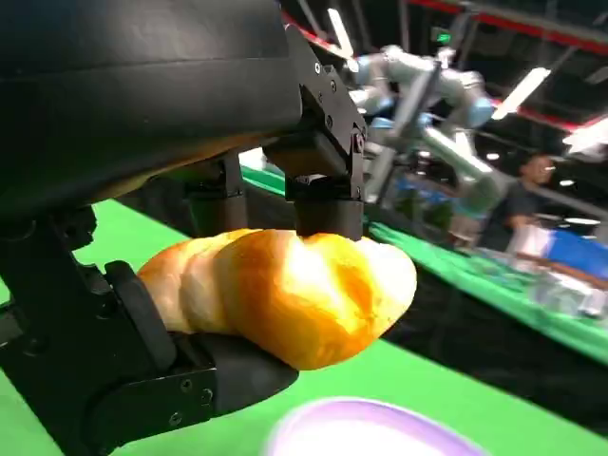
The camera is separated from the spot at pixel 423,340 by 79.2 cm.
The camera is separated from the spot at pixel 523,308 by 78.0 cm.
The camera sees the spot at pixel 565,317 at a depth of 77.6 cm.
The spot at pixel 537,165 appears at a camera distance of 260.7 cm.
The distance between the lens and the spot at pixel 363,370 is 37.4 cm.
